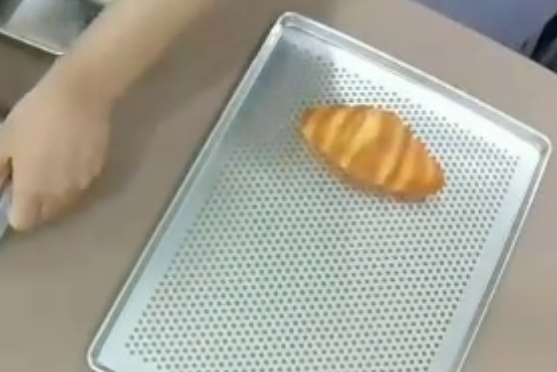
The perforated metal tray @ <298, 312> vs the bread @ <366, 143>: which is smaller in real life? the bread
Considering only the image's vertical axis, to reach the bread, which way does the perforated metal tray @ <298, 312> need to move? up
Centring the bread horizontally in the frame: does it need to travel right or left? left
